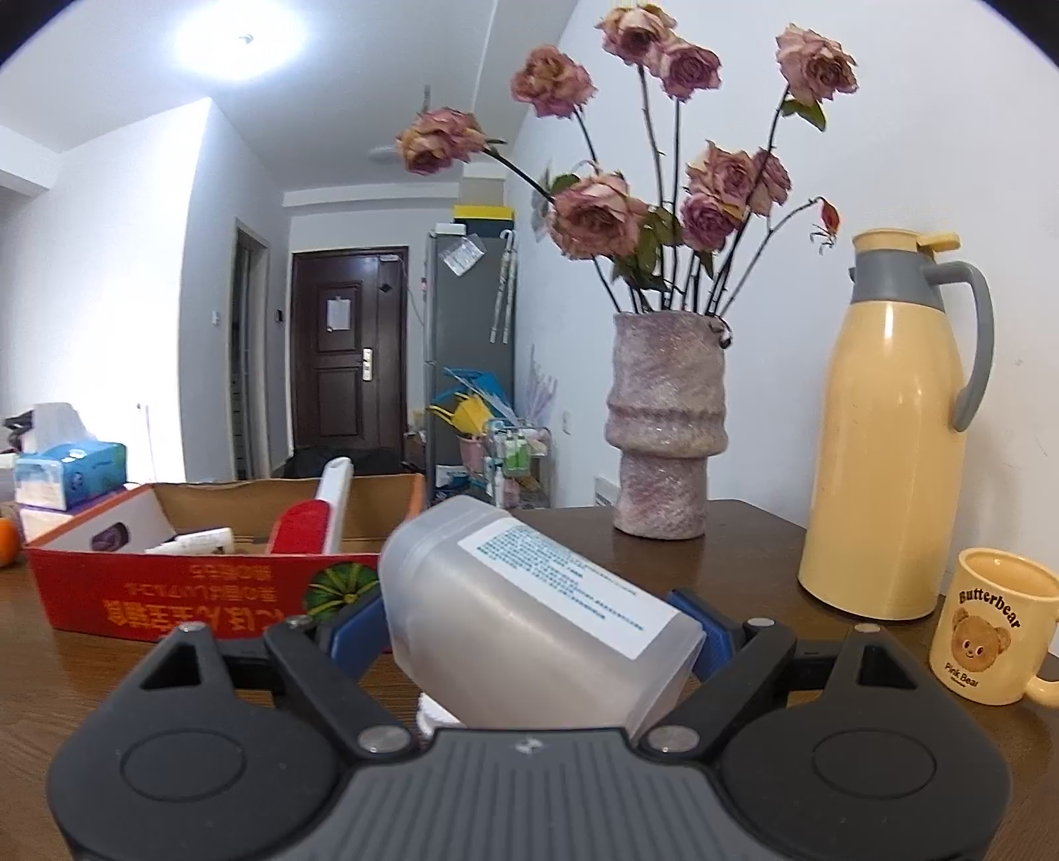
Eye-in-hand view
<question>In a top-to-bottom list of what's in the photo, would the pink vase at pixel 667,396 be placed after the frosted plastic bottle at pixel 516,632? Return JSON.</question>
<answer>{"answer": "no"}</answer>
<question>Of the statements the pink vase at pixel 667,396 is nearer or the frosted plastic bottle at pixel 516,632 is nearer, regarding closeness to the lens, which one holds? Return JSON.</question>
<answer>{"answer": "the frosted plastic bottle is nearer"}</answer>
